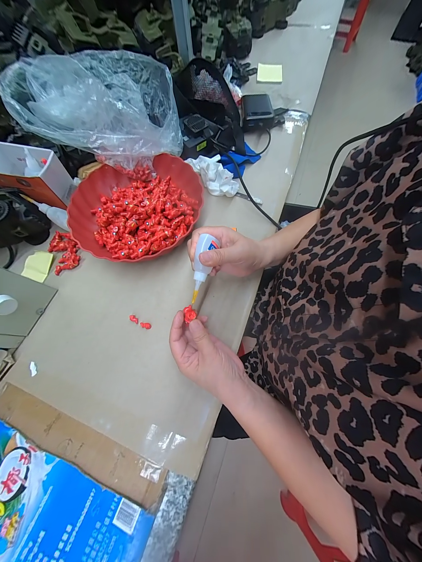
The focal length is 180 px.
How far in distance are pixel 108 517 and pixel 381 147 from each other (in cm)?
52.5

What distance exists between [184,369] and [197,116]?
50.2 centimetres

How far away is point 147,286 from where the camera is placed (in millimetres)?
320

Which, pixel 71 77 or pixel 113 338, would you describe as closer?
pixel 113 338

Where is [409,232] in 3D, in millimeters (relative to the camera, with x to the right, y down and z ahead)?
(136, -33, 125)

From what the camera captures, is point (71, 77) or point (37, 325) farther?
point (71, 77)

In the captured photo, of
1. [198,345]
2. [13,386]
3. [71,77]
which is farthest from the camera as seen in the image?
[71,77]

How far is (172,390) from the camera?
10.34 inches

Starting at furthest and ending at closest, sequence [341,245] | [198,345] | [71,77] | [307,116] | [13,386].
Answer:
[307,116], [71,77], [13,386], [198,345], [341,245]

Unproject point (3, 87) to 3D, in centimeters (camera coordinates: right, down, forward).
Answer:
(-35.5, -33.2, 31.3)

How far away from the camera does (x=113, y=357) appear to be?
0.933 feet

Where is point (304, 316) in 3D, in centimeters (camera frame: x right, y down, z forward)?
(10.5, 4.0, 20.5)

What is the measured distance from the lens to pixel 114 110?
30.5 cm

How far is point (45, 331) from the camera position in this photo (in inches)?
11.98

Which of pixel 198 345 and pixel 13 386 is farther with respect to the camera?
pixel 13 386

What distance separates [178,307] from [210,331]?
0.07m

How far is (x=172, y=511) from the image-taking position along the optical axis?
0.732ft

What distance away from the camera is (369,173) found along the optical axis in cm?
21.9

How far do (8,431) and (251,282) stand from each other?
16.23 inches

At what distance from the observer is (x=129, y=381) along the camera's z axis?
271 mm

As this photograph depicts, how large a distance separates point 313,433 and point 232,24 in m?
1.10

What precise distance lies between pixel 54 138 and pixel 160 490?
1.809ft

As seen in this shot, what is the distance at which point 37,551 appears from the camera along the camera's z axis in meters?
0.21
